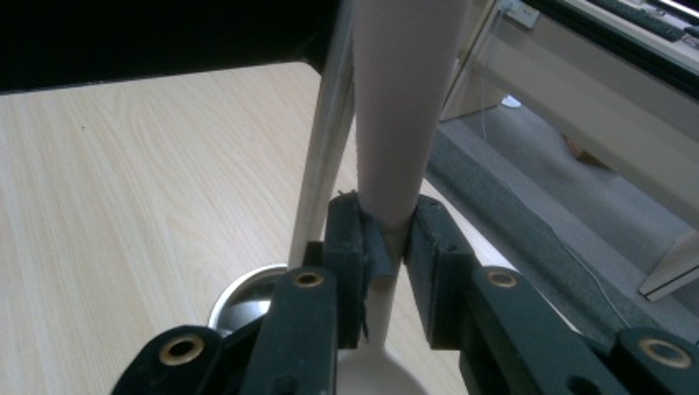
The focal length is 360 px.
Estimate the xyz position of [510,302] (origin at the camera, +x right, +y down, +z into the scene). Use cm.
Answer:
(2.9, 1.9, 6.4)

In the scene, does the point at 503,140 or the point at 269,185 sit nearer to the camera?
the point at 269,185

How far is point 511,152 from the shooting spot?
6.407 feet

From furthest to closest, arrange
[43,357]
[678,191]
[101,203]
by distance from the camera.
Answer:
[678,191] → [101,203] → [43,357]

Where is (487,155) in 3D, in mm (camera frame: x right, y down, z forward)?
(724, -219, 1874)

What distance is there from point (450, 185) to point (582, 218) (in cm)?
67.4

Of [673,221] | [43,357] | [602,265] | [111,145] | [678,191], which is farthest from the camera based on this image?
[673,221]

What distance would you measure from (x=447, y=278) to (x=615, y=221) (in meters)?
2.115

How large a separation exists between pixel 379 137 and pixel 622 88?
1623mm

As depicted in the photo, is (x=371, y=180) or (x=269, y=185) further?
(x=269, y=185)

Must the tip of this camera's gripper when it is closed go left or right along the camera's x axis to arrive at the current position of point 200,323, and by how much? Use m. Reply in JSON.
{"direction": "left", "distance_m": 0.152}

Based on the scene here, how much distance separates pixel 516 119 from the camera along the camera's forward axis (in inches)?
86.98

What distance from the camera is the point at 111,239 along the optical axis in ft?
1.237

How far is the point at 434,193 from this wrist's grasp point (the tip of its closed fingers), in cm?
45.6

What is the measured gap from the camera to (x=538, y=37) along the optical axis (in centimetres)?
145.7

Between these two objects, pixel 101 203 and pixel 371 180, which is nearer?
pixel 371 180

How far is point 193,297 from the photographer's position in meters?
0.358

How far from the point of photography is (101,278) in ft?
1.145

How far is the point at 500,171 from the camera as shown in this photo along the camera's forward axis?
5.920 feet

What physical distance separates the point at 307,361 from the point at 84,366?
0.348 metres

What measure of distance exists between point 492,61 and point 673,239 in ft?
4.139

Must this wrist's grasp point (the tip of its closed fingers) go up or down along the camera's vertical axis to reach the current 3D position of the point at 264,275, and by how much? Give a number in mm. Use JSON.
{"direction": "down", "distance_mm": 78}

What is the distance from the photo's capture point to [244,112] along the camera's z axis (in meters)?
0.569

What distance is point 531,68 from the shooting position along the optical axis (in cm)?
152.3

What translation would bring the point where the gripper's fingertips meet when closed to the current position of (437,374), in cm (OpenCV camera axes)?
(8.2, 17.5, 25.2)

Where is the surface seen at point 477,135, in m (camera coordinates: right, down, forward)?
(0.710, -0.341, 1.980)

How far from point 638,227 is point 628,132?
0.704 m
